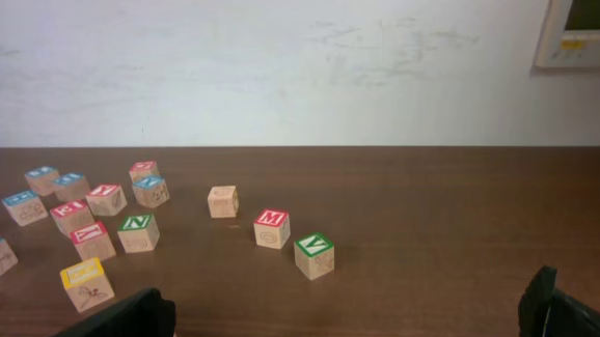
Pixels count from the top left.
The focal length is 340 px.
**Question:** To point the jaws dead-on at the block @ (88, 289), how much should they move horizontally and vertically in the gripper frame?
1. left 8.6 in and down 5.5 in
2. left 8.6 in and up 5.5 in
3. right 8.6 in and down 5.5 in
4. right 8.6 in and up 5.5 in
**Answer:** 1. left 8.6 in and down 5.5 in

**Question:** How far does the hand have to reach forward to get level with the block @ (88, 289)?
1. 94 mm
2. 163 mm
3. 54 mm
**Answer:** 2. 163 mm

